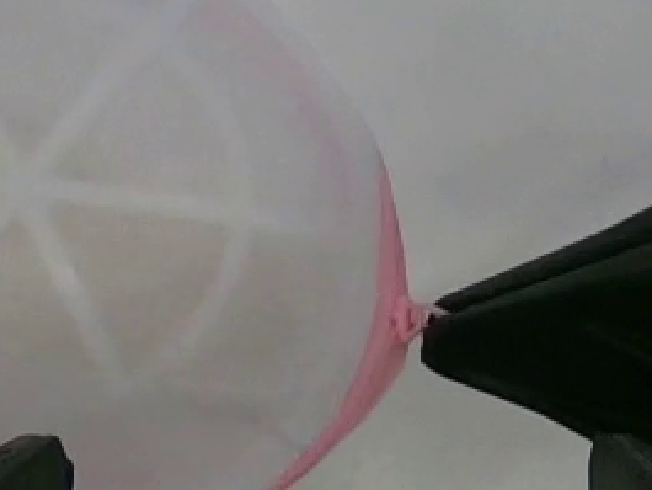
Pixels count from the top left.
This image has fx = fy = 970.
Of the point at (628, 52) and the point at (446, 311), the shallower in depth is the point at (446, 311).
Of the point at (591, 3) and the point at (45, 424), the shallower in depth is the point at (45, 424).
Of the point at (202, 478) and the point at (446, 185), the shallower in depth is the point at (202, 478).
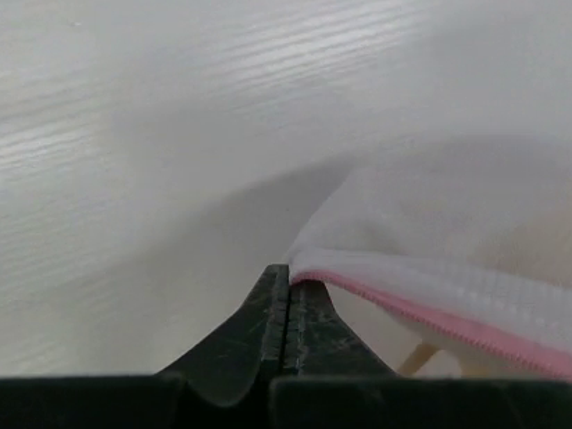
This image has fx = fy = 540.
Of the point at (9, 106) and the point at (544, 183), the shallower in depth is the point at (9, 106).
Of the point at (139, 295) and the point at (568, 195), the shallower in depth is the point at (139, 295).
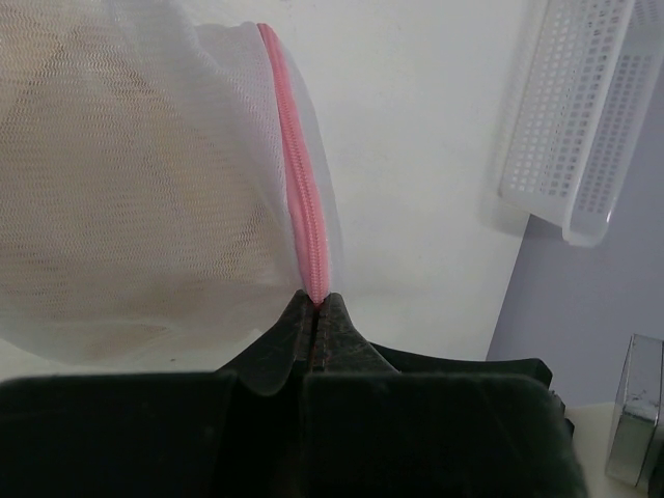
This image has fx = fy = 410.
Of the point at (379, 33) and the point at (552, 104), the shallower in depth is the point at (379, 33).
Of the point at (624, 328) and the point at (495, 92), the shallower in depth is the point at (495, 92).
